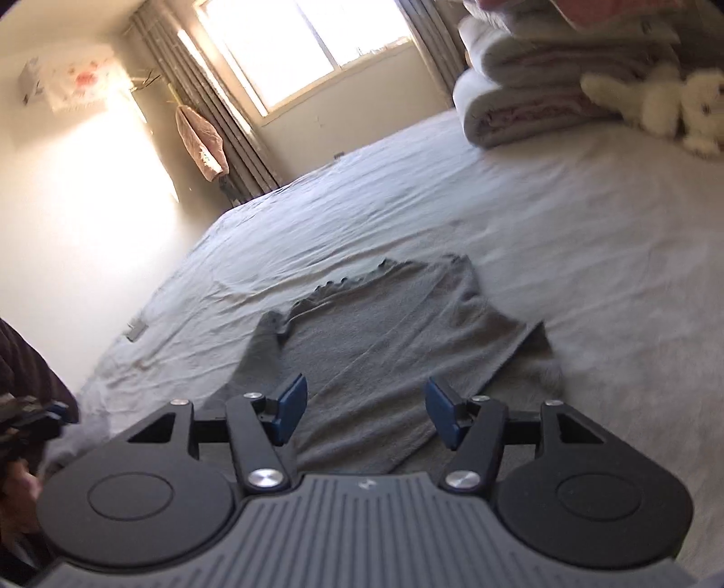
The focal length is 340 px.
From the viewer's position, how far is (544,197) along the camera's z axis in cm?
39.1

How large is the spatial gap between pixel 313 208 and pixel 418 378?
2.490 ft

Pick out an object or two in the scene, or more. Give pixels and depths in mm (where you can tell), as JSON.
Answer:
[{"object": "window", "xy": [307, 40]}, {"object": "grey bed sheet", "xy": [565, 235], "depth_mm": 317}]

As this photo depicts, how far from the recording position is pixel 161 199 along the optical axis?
2.06m

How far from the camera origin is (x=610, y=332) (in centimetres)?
20.6

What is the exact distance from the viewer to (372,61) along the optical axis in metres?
1.97

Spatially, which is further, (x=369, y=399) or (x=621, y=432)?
(x=369, y=399)

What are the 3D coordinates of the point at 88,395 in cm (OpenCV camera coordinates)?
(-82.6, 28.3, 72.1)

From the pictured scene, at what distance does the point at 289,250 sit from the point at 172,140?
7.651ft

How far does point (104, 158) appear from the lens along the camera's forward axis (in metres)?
1.63

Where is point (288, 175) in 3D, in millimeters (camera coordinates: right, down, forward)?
(-625, -1031, 2588)

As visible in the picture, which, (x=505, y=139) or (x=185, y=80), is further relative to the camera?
(x=185, y=80)

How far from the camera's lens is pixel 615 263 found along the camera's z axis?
252mm

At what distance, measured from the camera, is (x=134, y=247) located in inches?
70.58

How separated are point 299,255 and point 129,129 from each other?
234.5cm

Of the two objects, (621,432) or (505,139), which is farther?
(505,139)

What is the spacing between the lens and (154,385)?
541 mm

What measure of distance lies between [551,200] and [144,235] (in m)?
2.31
